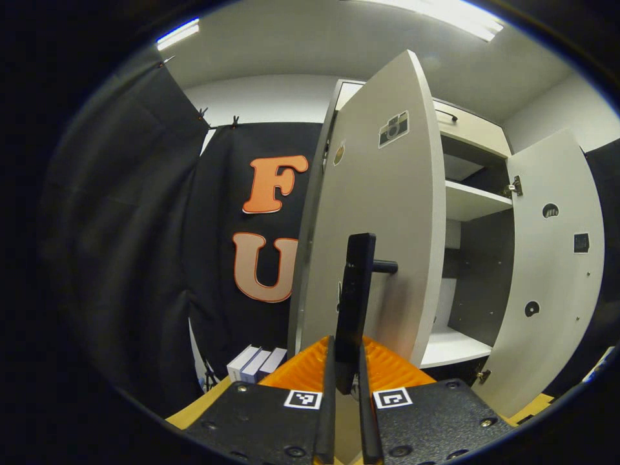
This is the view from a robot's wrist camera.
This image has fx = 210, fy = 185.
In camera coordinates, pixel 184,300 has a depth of 68.1 cm.
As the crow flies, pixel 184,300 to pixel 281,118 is 91.8 cm.
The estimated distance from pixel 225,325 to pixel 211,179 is 62.5 cm.
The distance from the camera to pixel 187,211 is 72.3 cm.
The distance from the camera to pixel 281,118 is 73.9 cm.
